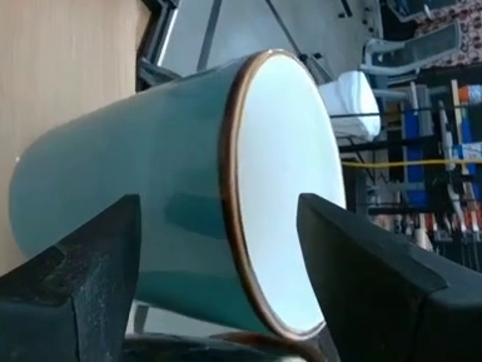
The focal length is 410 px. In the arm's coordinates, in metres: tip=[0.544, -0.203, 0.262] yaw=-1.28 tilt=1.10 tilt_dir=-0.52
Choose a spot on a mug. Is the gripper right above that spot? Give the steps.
Mug: pixel (189, 187)
Going straight down, the gripper lands at: (207, 208)
Offset right in the image ≈ -0.007 m
Offset up in the image ≈ 0.006 m
Image right, in the arm's axes = (cos(yaw), sin(yaw)) = (cos(-1.28), sin(-1.28)) = (0.287, -0.958)
Image up, in the arm's axes = (-sin(yaw), cos(yaw)) = (0.958, 0.287)
Move = offset right × image right + offset up × image up = -0.007 × (0.287, -0.958) + 0.006 × (0.958, 0.287) = (0.004, 0.008) m
New position = tip + move = (0.544, -0.203) + (0.004, 0.008) = (0.548, -0.195) m
Length of the move = √(0.004² + 0.008²) = 0.009 m
Lined up (within 0.02 m)? 0.009 < 0.02, so yes
